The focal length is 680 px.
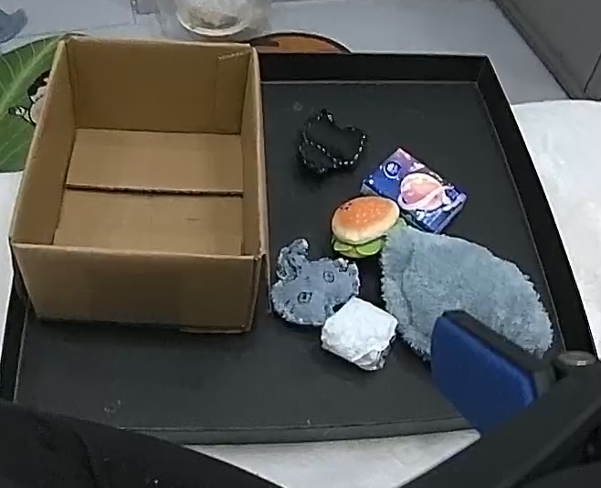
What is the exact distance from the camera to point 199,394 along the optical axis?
43.8 cm

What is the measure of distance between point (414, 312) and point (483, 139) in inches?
8.82

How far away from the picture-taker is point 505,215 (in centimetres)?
56.4

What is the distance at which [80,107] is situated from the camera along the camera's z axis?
527 mm

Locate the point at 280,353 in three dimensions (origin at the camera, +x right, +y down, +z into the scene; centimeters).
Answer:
(-1.2, 7.5, 46.3)

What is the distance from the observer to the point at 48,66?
1.28 m

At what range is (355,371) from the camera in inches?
18.20

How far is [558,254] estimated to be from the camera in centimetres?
51.9

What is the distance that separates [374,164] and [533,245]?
15.4 centimetres

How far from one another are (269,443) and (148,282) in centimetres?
13.0

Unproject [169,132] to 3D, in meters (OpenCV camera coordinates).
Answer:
(-0.110, -0.093, 0.558)

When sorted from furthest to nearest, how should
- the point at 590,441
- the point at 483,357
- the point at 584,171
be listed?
the point at 584,171 → the point at 483,357 → the point at 590,441

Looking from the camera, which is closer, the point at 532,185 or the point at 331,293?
the point at 331,293

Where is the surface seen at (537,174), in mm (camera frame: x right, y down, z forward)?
(216, -58, 587)

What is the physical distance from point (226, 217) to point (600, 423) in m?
0.44

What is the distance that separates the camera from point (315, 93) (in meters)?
0.62

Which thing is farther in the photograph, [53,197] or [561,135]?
[561,135]

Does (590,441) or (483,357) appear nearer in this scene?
(590,441)

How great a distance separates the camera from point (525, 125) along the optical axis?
62.9cm

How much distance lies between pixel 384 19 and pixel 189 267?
129.8 centimetres

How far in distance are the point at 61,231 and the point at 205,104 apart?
0.502 ft

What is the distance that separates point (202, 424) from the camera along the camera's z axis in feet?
1.40

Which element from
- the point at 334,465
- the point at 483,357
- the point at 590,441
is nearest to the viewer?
the point at 590,441
